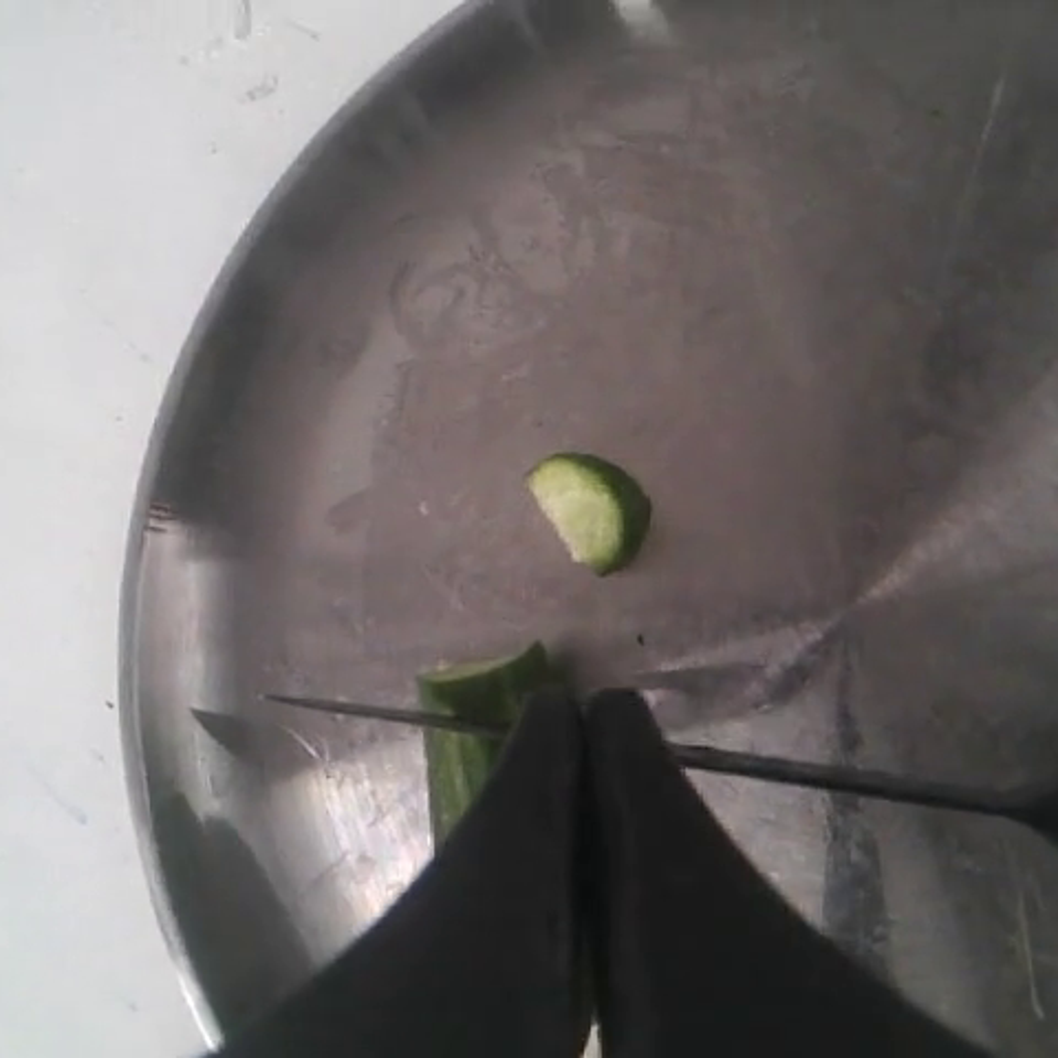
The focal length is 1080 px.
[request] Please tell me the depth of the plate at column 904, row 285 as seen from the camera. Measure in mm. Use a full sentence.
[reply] The depth of the plate at column 904, row 285 is 197 mm.
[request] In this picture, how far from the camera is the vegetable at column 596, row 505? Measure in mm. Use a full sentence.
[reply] Looking through the camera, the vegetable at column 596, row 505 is about 195 mm away.
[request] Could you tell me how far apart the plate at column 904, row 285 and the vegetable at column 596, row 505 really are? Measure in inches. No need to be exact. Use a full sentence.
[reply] Measured in 3D, the distance from the plate at column 904, row 285 to the vegetable at column 596, row 505 is 3 in.
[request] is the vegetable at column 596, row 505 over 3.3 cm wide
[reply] No
